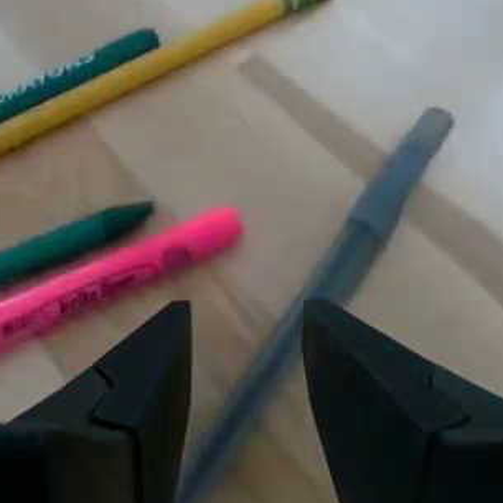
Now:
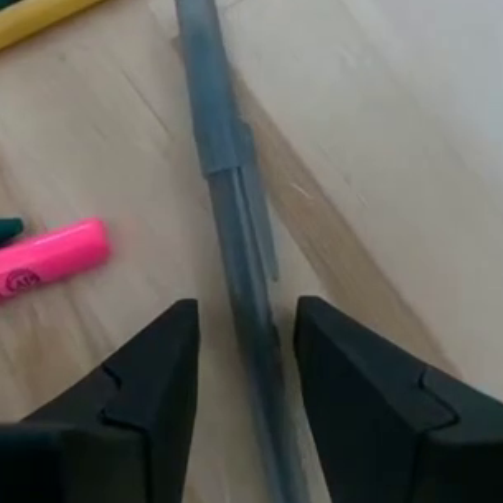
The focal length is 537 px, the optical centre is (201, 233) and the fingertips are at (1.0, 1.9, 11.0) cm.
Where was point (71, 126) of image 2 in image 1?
[181, 144]
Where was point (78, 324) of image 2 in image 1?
[225, 295]
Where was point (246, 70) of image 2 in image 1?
[325, 100]
